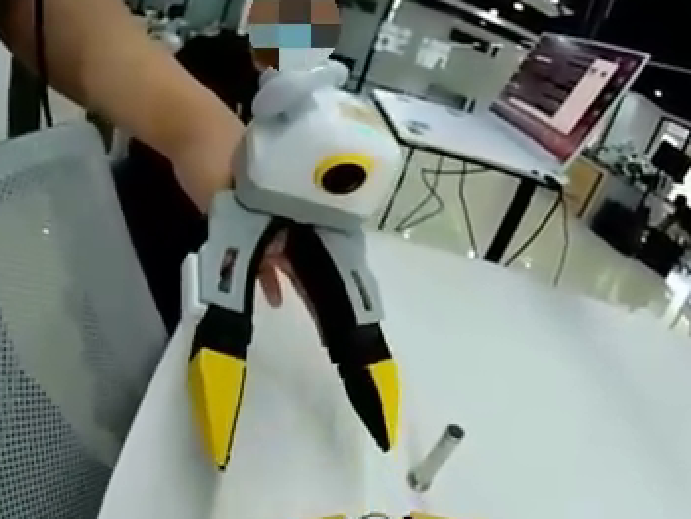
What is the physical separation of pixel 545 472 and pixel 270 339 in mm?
244

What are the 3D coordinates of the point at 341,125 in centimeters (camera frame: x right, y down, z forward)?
(-0.2, -6.2, 18.8)

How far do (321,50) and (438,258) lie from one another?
39.3 cm

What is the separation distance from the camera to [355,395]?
214 millimetres

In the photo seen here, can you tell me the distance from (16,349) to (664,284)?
208.05 inches

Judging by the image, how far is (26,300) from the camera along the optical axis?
0.17 metres

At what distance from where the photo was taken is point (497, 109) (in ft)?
2.55

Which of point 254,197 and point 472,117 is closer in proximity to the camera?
point 254,197

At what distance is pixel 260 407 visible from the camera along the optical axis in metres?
0.26

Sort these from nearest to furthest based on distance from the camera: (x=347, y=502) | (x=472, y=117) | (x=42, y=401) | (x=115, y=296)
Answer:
1. (x=42, y=401)
2. (x=347, y=502)
3. (x=115, y=296)
4. (x=472, y=117)

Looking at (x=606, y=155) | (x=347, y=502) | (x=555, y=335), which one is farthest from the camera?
(x=606, y=155)

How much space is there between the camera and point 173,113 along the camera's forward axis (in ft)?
0.80

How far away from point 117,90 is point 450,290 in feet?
1.30

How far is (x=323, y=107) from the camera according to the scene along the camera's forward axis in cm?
18.9

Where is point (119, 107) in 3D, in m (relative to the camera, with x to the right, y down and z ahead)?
(-0.150, -0.108, 0.242)

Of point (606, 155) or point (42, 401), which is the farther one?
point (606, 155)

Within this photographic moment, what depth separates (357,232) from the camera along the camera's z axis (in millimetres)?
254

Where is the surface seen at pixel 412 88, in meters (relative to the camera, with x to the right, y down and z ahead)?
(0.799, -2.158, 4.882)

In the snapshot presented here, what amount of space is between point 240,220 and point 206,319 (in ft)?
0.18

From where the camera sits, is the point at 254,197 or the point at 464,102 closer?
the point at 254,197

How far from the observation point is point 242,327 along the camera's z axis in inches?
7.22

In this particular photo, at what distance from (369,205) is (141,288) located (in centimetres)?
17.4

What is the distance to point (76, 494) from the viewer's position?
0.18m
